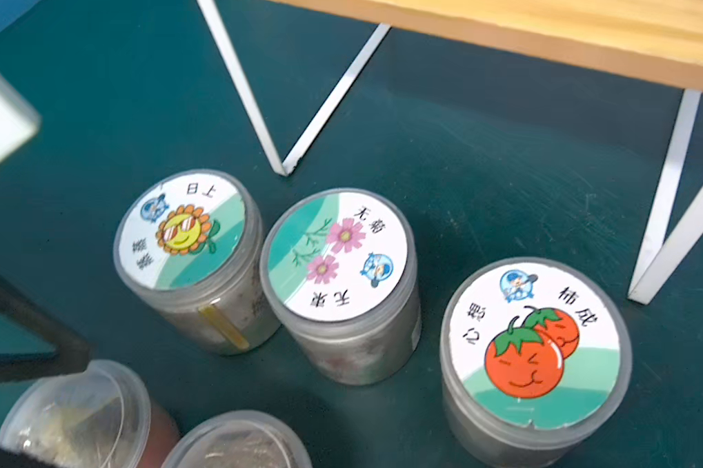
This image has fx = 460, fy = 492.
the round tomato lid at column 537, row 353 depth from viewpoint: 21.8 cm
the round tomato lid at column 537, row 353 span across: 8.0 cm
